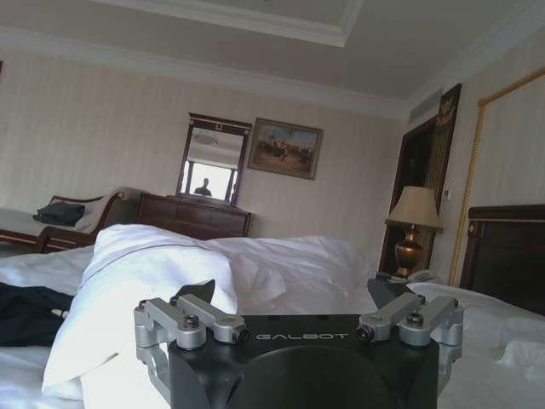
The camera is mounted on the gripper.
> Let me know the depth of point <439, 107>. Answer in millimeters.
3028 mm.
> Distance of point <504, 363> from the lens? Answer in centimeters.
104.2 cm.
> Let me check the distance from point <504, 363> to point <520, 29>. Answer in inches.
84.3 in.
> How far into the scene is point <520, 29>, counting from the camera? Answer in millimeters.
2133 mm.
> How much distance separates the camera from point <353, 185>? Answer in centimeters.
395.0 cm.
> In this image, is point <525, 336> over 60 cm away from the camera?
Yes.
